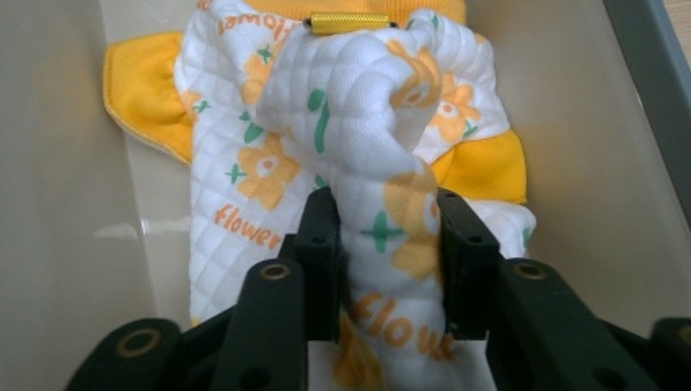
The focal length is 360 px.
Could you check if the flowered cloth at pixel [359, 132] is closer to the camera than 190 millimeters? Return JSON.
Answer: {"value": true}
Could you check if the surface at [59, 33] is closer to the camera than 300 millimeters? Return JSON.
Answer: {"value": true}
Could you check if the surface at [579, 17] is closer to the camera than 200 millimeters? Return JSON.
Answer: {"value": true}
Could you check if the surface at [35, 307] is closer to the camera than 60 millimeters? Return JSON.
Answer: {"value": false}
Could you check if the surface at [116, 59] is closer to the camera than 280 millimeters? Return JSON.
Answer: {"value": true}
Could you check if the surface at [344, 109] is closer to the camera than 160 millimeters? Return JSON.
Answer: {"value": true}
